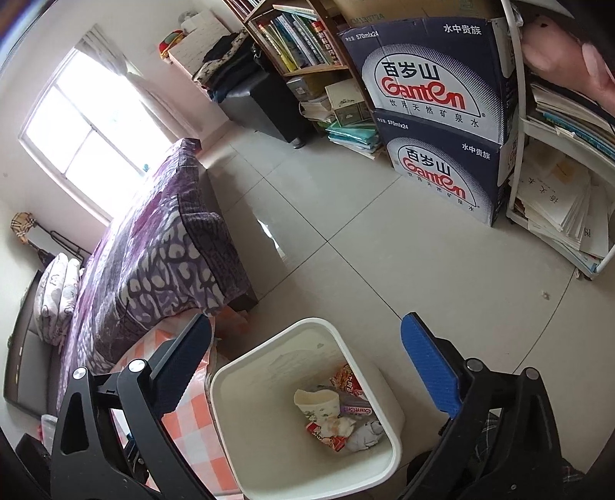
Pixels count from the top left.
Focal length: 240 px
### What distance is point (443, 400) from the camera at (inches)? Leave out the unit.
2.4

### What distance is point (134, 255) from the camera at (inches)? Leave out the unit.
20.7

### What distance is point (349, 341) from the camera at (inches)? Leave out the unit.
20.0

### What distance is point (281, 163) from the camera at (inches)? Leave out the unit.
43.0

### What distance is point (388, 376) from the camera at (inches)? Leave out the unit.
16.6

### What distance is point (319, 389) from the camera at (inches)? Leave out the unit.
16.5

